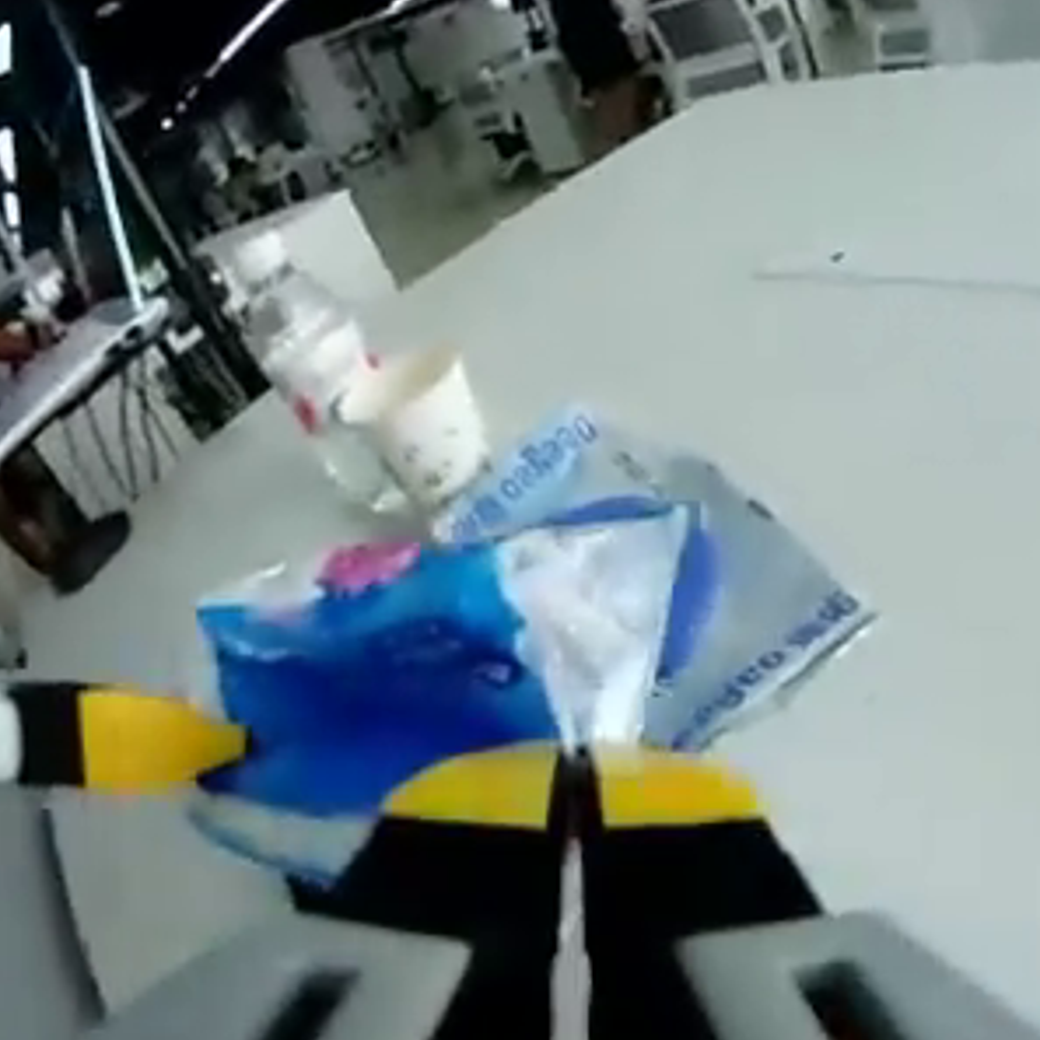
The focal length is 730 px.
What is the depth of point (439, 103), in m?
5.134
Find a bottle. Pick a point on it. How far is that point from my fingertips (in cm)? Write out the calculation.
Where the fingertips would meet: at (621, 719), depth: about 12.8 cm
Bottle: at (302, 330), depth: about 38.7 cm
Ahead = object depth - fingertip depth = 38.7 - 12.8 = 25.9 cm
Right of the fingertips: about -15.4 cm
Down from the fingertips: about -10.5 cm
Straight-line distance = sqrt(ahead^2 + right^2 + down^2) = sqrt(25.9^2 + (-15.4)^2 + (-10.5)^2) = 31.9 cm
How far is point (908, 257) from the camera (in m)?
0.440
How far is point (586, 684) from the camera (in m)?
0.130
